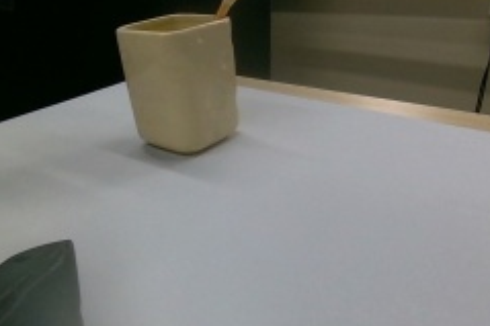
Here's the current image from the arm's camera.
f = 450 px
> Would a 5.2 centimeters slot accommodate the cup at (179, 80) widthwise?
No.
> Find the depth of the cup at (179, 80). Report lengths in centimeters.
37.6 centimeters from the camera.
